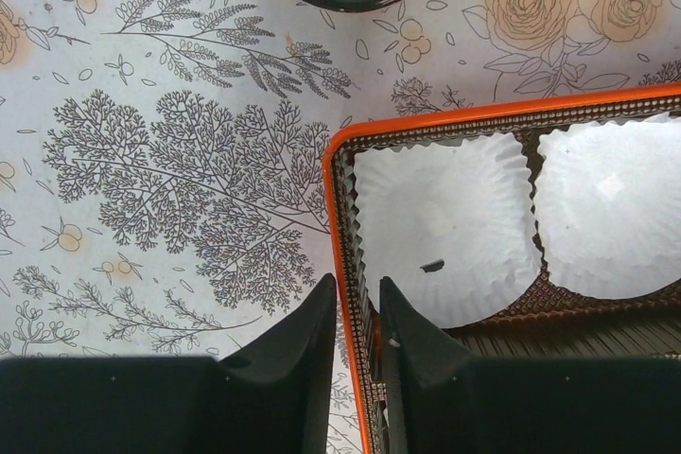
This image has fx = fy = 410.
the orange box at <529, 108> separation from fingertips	87 mm
